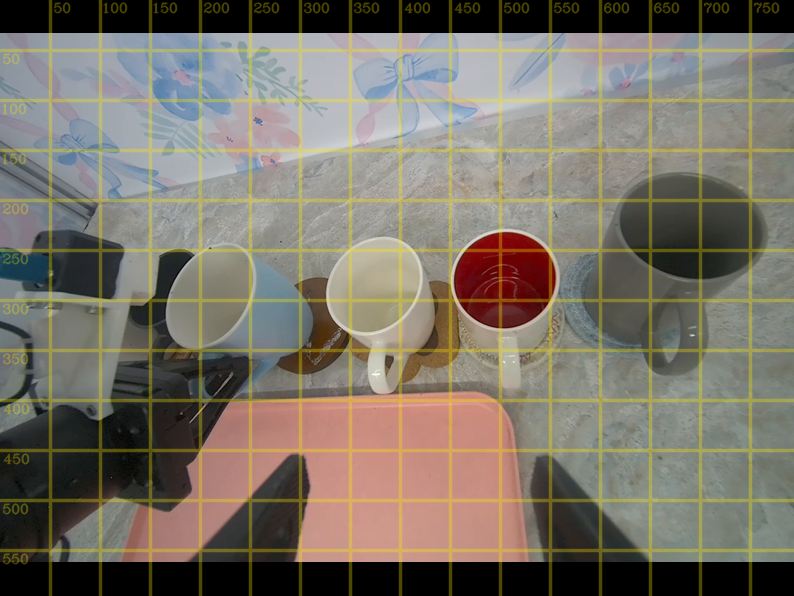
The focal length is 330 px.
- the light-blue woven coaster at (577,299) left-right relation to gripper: Right
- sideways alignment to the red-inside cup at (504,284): Right: 79 mm
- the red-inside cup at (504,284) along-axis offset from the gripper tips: 229 mm
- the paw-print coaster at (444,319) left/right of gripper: Right
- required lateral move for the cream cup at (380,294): Left
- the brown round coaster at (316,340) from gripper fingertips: 307 mm
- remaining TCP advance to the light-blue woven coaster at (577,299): 226 mm
